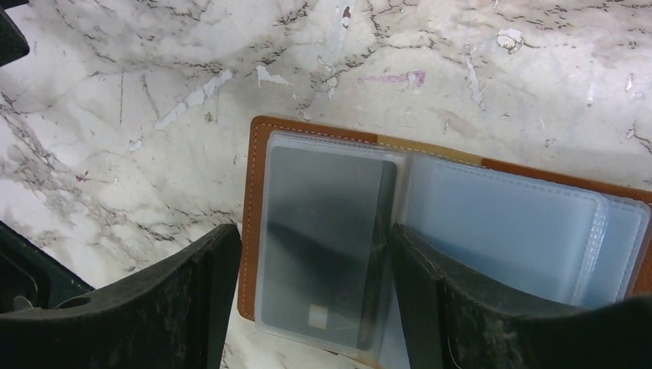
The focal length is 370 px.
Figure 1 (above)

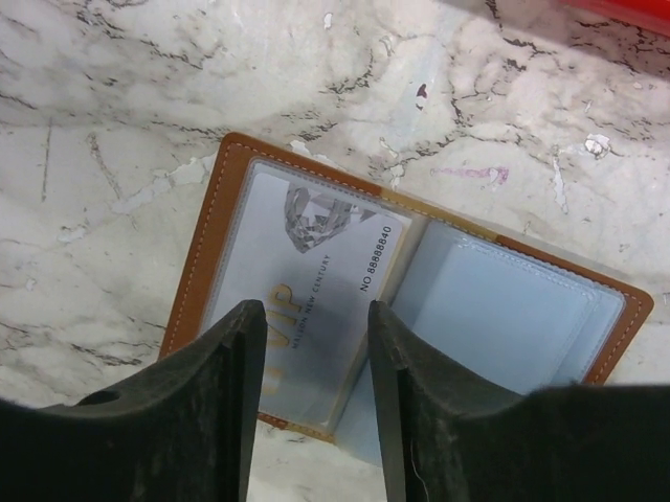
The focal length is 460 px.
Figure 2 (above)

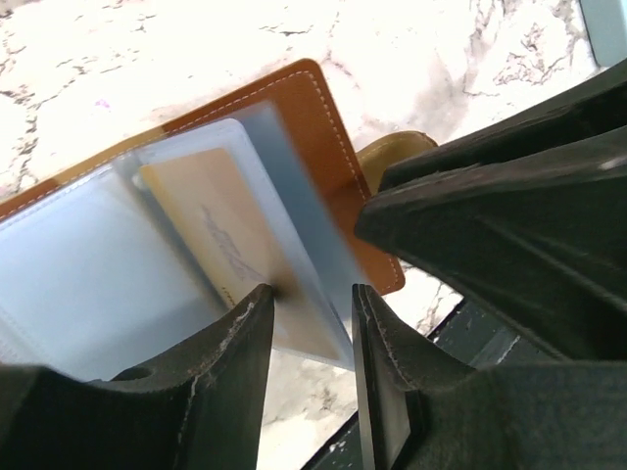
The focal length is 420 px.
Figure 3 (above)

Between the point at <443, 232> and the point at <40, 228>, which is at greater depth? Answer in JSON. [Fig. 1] {"estimate": "point at <40, 228>"}
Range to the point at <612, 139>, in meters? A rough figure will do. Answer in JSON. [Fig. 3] {"estimate_m": 0.09}
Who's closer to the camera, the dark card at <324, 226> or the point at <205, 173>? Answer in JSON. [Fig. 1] {"estimate": "dark card at <324, 226>"}
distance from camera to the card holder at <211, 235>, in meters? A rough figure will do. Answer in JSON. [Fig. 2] {"estimate_m": 0.17}
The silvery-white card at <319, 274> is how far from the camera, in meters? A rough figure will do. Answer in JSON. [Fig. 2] {"estimate_m": 0.16}
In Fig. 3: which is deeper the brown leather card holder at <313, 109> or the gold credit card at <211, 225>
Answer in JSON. {"estimate": "brown leather card holder"}
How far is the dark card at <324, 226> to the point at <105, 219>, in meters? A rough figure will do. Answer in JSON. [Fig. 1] {"estimate_m": 0.16}
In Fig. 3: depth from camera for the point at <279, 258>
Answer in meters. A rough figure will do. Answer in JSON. {"estimate_m": 0.14}
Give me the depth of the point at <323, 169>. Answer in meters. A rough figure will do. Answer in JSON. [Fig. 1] {"estimate_m": 0.15}
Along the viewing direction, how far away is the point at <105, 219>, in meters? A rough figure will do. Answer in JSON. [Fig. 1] {"estimate_m": 0.23}
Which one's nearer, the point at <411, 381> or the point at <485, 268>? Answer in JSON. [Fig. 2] {"estimate": "point at <411, 381>"}
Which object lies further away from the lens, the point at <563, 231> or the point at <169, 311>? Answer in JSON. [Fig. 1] {"estimate": "point at <563, 231>"}
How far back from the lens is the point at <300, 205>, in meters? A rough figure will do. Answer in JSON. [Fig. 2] {"estimate_m": 0.16}
